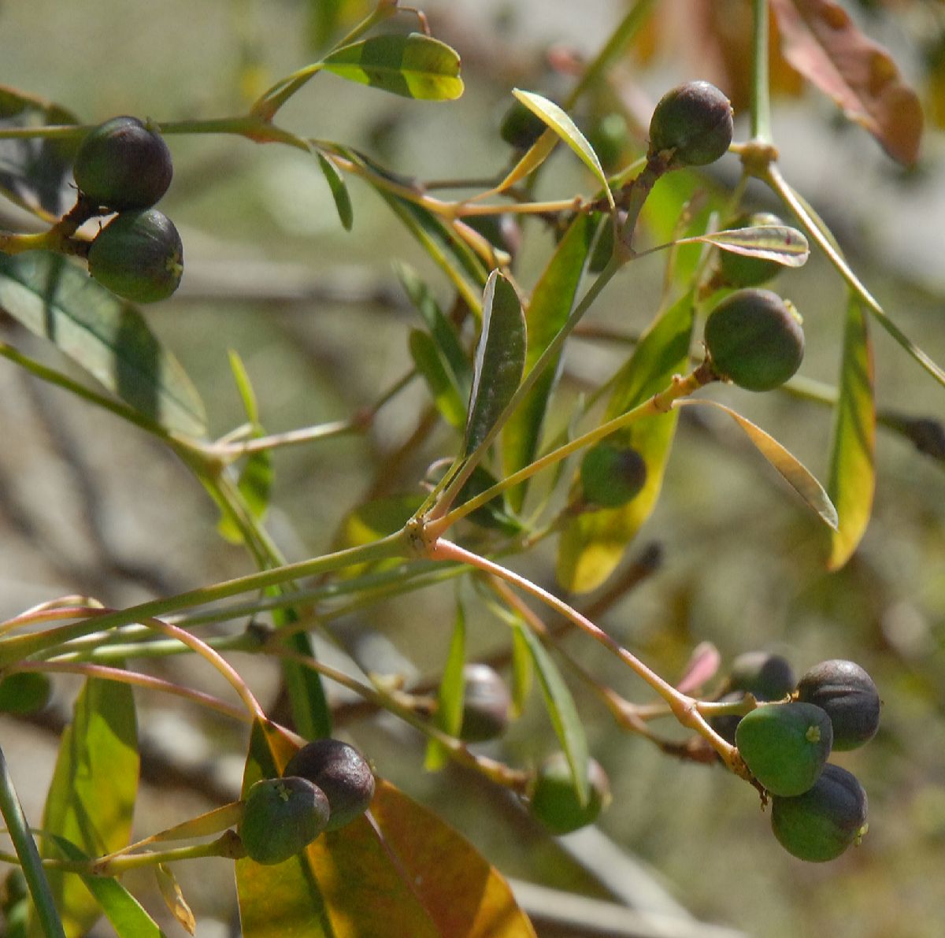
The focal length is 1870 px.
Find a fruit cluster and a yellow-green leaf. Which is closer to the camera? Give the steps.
Fruit cluster: pixel (807, 749), depth ≈ 16.1 cm
Yellow-green leaf: pixel (854, 439), depth ≈ 20.7 cm
Comparison: 16.1 < 20.7
Closer: fruit cluster
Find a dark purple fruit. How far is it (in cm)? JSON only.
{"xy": [754, 339], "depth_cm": 17.2}
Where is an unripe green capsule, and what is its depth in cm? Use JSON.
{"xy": [785, 745], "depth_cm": 16.1}
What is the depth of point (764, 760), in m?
0.162
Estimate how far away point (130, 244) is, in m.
0.168
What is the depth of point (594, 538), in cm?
21.1
